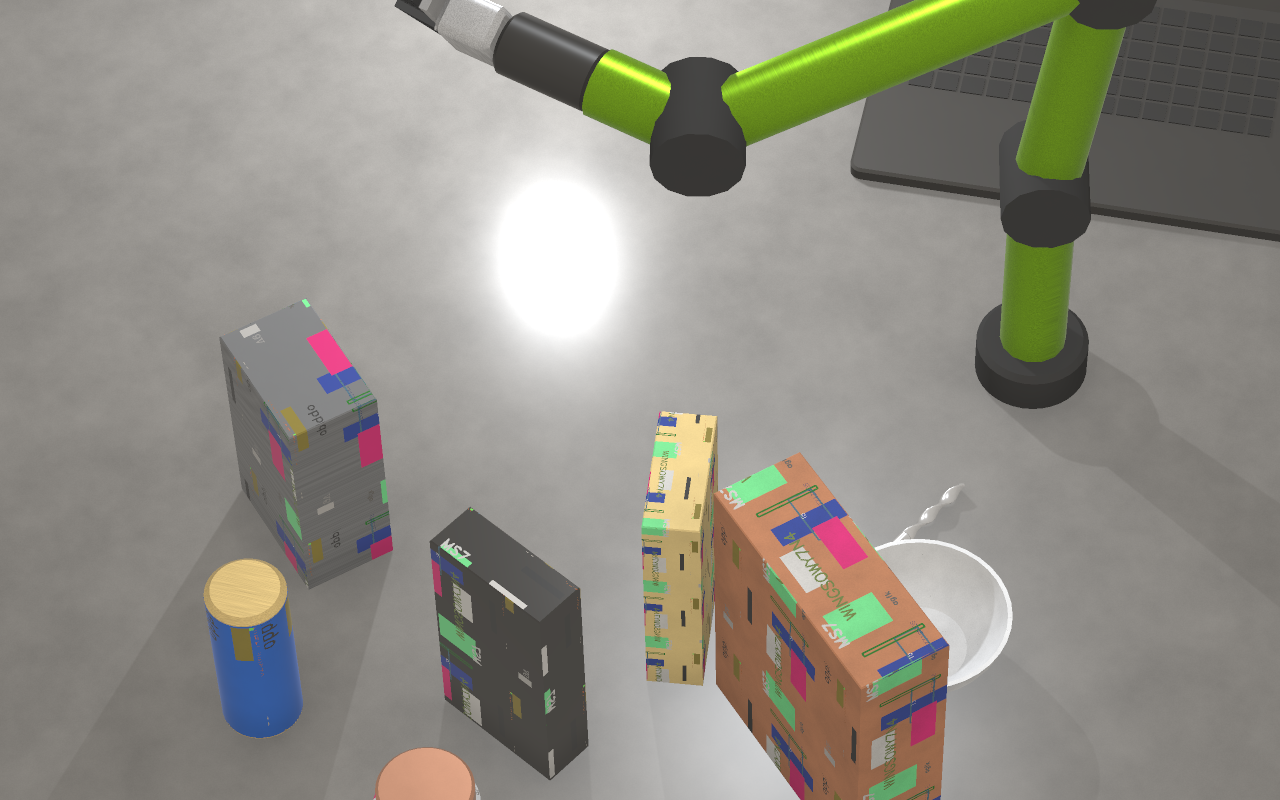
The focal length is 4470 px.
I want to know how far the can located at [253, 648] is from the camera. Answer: 2.83 m
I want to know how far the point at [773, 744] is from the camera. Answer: 2.88 m
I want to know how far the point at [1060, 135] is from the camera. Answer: 2.87 m
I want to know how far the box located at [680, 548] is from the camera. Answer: 2.82 m
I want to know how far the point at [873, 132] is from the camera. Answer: 3.22 m
